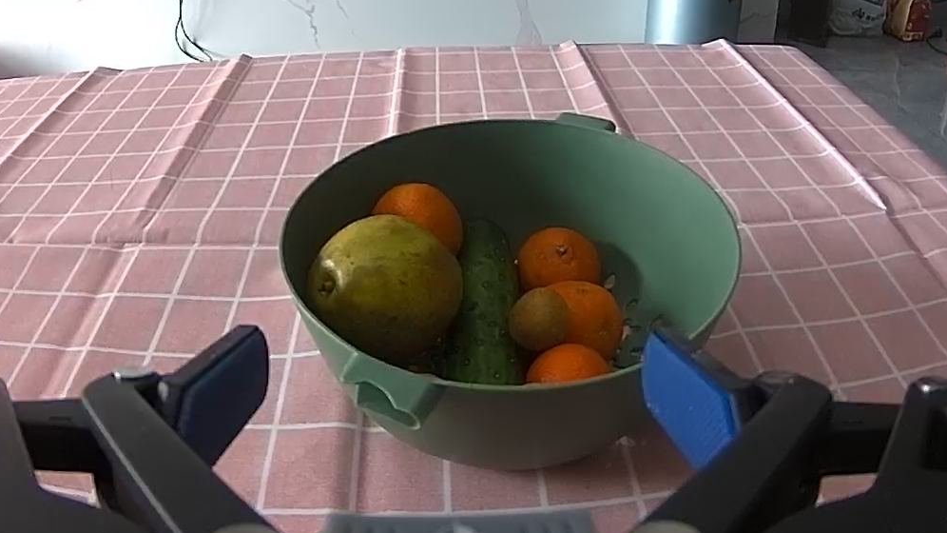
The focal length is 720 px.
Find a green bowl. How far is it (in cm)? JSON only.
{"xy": [699, 192], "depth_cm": 31.4}
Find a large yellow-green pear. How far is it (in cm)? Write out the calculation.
Position in the image: (385, 286)
Endpoints: (319, 249), (454, 320)
Size in pixels = √((454 − 319)² + (320 − 249)²) = 153 px
Real size ≈ 6.1 cm
Distance from the camera = focal length × real size ÷ size in pixels = 720 × 6.1 ÷ 153 = 28.7 cm
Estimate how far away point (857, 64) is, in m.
1.81
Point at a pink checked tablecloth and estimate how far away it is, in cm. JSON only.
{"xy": [90, 183], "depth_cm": 49.0}
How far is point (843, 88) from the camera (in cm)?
62.0
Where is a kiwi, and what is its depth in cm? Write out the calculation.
Position in the image: (537, 317)
Endpoints: (509, 333), (568, 309)
Size in pixels = √((568 − 509)² + (333 − 309)²) = 64 px
Real size ≈ 2.6 cm
Distance from the camera = focal length × real size ÷ size in pixels = 720 × 2.6 ÷ 64 = 29.2 cm
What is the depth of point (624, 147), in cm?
35.4
